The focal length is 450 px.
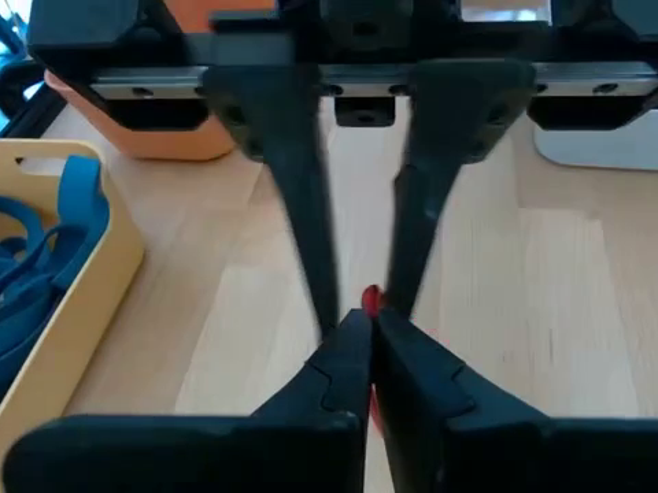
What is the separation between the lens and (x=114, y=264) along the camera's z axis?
277 mm

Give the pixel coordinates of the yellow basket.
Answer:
(54, 296)

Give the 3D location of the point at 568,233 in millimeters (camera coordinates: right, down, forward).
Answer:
(146, -8, 269)

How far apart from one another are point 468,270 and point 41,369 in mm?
239

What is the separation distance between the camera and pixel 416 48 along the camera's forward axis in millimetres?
125

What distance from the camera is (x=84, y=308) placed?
254 mm

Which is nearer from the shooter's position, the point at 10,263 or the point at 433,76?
the point at 433,76

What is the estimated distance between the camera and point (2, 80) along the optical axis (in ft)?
1.462

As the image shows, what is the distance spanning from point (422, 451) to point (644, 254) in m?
0.252

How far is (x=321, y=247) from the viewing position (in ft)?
0.395

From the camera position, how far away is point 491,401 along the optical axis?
0.061 metres

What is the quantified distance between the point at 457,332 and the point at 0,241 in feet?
1.058

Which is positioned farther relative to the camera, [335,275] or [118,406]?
[118,406]

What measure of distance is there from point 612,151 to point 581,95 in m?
0.177

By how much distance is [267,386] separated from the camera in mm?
244

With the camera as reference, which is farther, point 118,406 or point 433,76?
point 118,406

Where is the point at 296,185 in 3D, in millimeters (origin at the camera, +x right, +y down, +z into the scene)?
(-9, -16, 121)

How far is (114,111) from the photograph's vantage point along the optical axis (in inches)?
6.02
